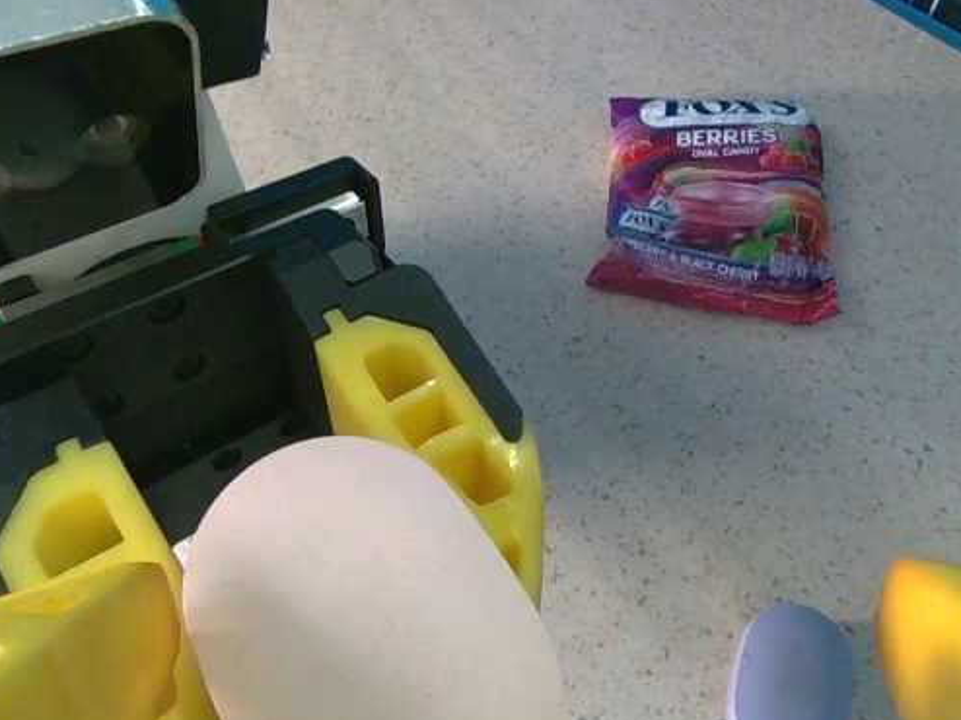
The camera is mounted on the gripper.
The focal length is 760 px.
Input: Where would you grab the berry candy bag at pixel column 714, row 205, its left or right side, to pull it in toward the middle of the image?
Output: left
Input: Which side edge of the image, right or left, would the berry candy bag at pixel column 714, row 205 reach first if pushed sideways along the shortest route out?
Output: right
